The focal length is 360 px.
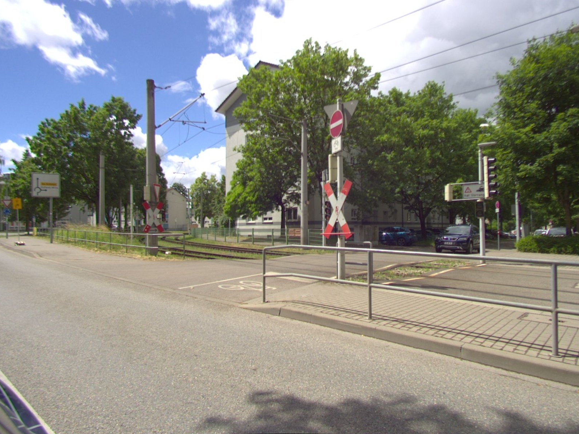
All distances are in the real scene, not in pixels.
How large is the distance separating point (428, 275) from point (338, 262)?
366 centimetres

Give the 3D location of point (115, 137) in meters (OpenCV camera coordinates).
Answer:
(-19.32, -8.54, 40.12)

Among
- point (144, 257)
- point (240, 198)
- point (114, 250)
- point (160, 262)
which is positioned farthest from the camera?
point (240, 198)

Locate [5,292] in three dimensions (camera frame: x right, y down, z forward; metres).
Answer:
(-6.09, 1.58, 7.79)

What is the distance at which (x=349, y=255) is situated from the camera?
17.1m

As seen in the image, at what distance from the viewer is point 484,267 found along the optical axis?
11.9 meters

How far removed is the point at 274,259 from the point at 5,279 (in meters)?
8.36

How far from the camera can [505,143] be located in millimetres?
19009

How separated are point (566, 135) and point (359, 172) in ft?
34.8

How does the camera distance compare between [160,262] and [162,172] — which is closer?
[160,262]

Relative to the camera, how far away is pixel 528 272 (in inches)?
392

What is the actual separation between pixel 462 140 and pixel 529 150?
1450 cm

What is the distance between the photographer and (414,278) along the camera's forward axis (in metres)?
8.79

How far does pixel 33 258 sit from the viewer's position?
15.6m

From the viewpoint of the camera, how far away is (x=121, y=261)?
44.2 ft

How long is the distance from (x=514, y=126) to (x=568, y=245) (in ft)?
20.4

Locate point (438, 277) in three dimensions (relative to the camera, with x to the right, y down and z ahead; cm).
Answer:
(386, 152, 936)

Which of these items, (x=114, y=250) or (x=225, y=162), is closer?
(x=114, y=250)

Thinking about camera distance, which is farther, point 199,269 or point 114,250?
point 114,250

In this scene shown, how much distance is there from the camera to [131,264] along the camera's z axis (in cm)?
1255

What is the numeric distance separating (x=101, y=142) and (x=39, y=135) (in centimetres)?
546

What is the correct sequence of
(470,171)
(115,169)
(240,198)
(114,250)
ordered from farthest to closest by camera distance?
(115,169) > (470,171) > (240,198) > (114,250)

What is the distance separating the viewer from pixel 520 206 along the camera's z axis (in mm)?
19958
